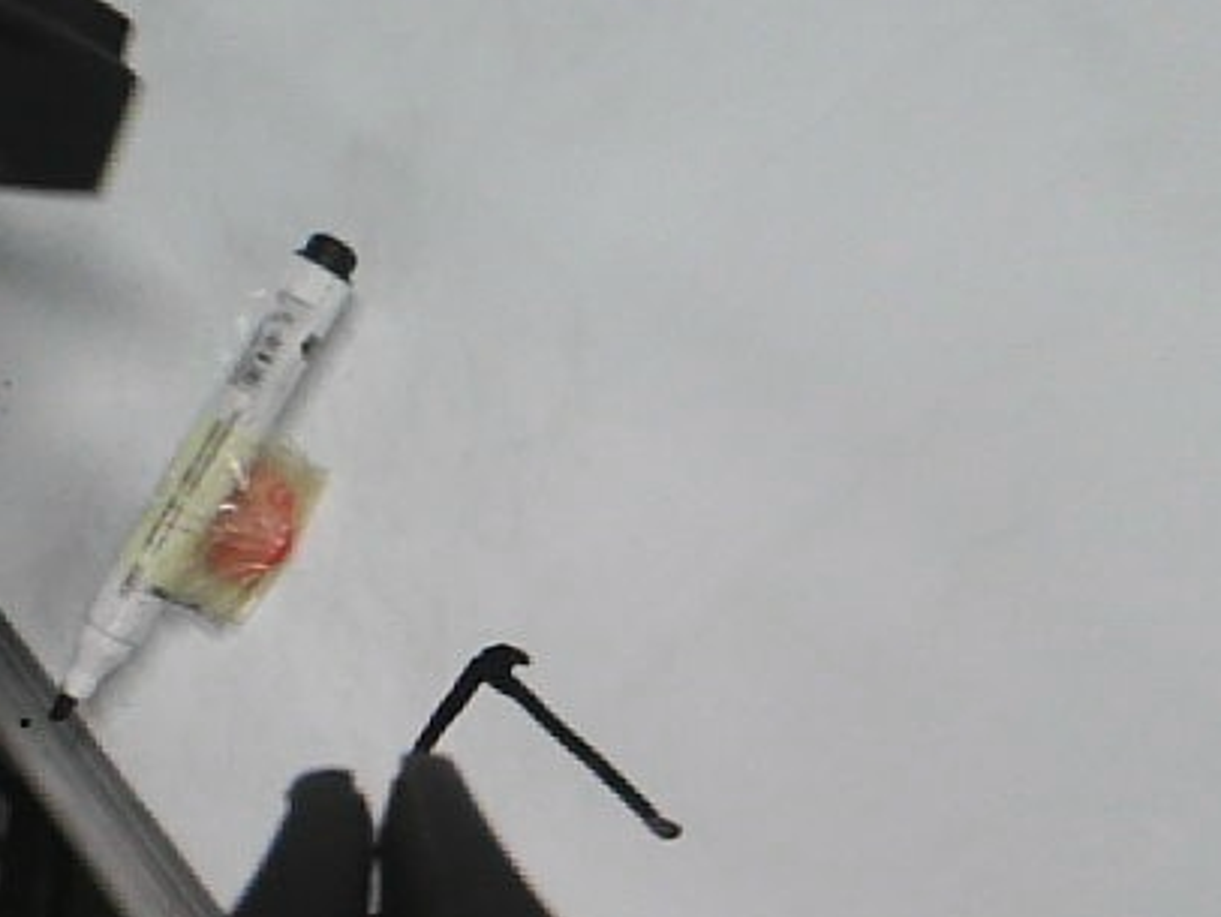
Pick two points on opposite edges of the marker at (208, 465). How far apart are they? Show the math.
True size: about 14.1 cm
Edge pixels: (54, 718), (345, 244)
Size in pixels = sqrt((345 - 54)^2 + (718 - 244)^2) = 556 px
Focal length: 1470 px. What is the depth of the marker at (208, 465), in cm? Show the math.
Distance = focal length * true size / size in pixels = 1470 * 14.1 / 556 = 37.3 cm
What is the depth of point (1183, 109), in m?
0.294
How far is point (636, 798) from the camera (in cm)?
31.3
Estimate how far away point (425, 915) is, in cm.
8.9
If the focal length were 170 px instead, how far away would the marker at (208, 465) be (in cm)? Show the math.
Distance = focal length * true size / size in pixels = 170 * 14.1 / 556 = 4.3 cm
